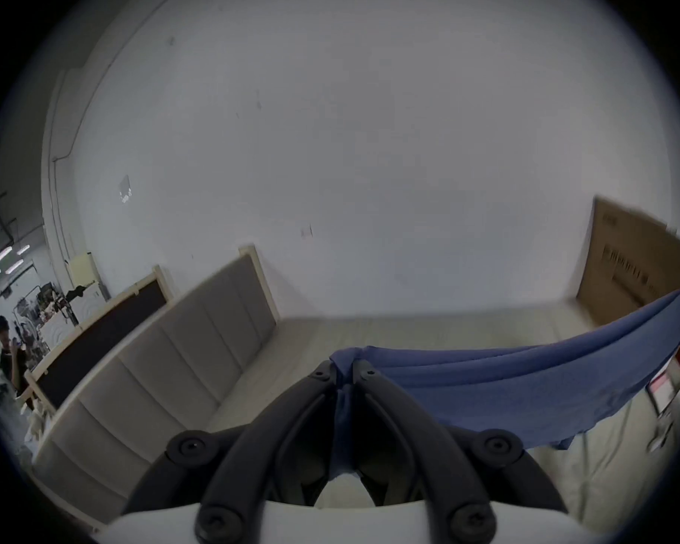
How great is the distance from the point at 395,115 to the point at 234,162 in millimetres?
631

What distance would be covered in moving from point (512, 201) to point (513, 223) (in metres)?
0.081

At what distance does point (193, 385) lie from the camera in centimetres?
46.5

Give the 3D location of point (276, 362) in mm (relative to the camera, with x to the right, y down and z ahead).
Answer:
(-229, 323, 697)

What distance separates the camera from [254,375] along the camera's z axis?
0.646 meters

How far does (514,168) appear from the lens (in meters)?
0.491

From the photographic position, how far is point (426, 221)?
662 millimetres

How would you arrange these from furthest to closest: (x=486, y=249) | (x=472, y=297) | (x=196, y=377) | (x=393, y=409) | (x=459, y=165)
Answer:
(x=472, y=297), (x=486, y=249), (x=459, y=165), (x=196, y=377), (x=393, y=409)

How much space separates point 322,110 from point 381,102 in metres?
0.194

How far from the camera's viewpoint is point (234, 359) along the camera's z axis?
0.644 m

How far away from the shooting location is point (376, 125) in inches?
22.16

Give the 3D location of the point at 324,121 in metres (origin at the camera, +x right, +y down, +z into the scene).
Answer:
(-0.052, -0.500, 0.591)

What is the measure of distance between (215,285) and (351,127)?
2.209ft

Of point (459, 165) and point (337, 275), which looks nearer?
point (459, 165)

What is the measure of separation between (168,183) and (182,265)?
0.494 metres

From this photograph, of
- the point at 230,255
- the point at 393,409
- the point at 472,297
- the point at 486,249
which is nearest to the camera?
the point at 393,409

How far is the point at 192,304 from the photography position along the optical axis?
1.725ft

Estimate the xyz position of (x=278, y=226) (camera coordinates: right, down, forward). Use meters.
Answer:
(-0.243, -0.180, 0.801)

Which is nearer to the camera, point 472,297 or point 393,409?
point 393,409

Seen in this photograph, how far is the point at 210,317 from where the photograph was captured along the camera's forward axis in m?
0.578

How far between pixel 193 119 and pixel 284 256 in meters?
0.811

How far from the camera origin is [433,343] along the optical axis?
0.625m

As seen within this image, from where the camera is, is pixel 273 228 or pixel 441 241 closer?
pixel 441 241
